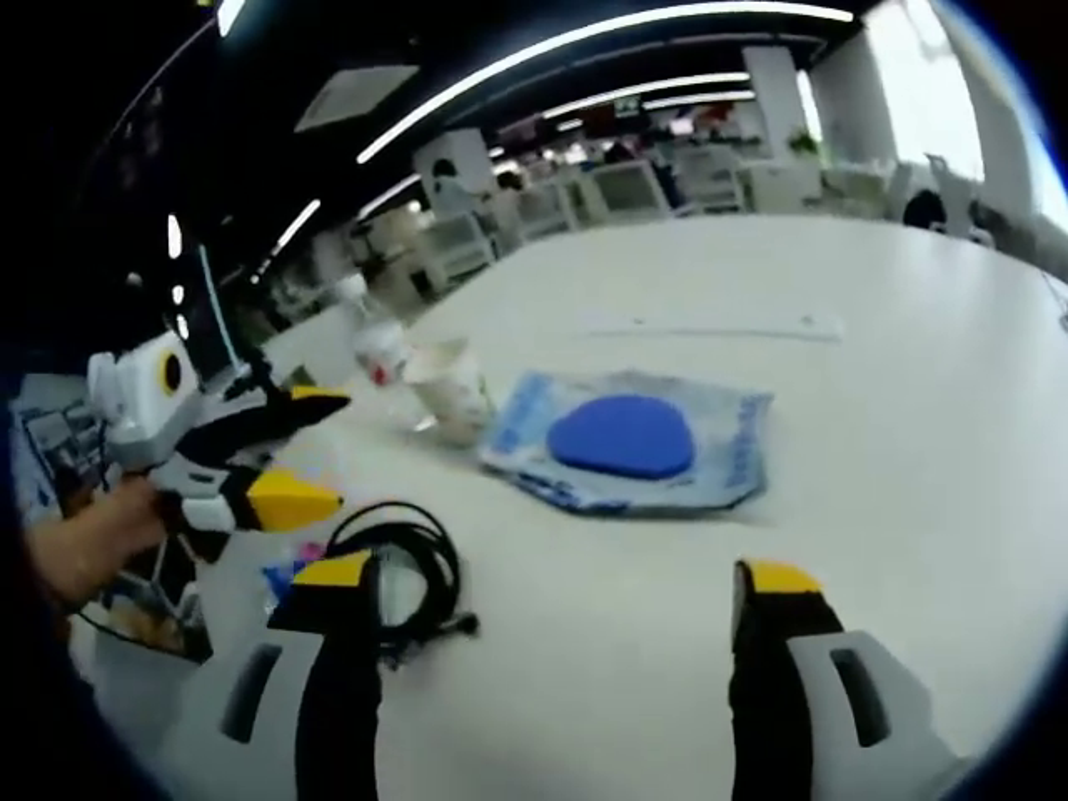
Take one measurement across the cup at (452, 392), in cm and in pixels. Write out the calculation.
True size ≈ 5.5 cm
Edge pixels: (425, 406), (483, 377)
Size in the image = √((483 − 425)² + (406 − 377)²) = 65 px
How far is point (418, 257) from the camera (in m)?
4.574
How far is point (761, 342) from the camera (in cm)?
29.7
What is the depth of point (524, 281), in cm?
68.3
